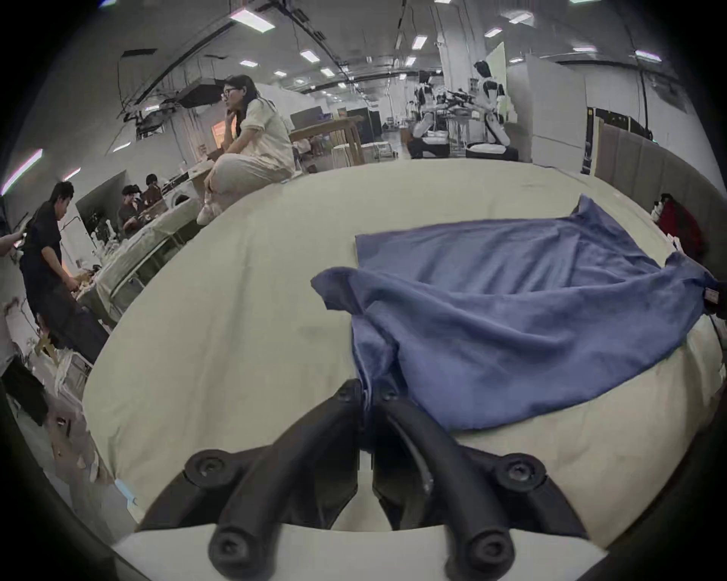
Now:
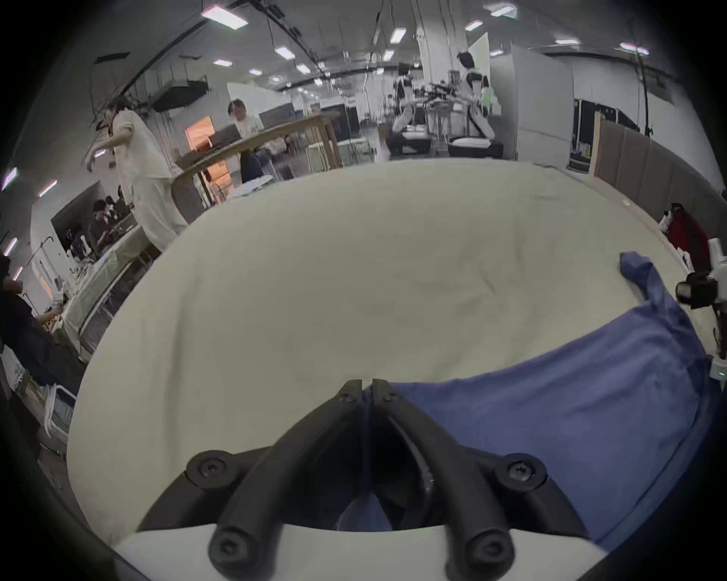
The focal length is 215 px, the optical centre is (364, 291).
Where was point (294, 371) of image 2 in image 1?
[339, 262]
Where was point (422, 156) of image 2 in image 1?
[441, 158]
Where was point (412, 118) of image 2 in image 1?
[432, 124]
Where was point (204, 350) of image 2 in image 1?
[270, 262]
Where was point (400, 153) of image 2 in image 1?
[420, 157]
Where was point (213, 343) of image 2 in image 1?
[278, 258]
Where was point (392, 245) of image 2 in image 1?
[403, 208]
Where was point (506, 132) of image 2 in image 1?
[521, 139]
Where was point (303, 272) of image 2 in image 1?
[343, 222]
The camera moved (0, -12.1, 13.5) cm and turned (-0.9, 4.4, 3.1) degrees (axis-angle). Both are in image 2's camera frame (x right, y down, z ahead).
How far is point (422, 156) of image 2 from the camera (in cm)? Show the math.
In image 1: (441, 158)
Lens distortion: too large to triangulate
Estimated depth ≈ 274.0 cm
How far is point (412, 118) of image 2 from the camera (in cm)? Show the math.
In image 1: (432, 124)
Lens distortion: too large to triangulate
Estimated depth ≈ 261.1 cm
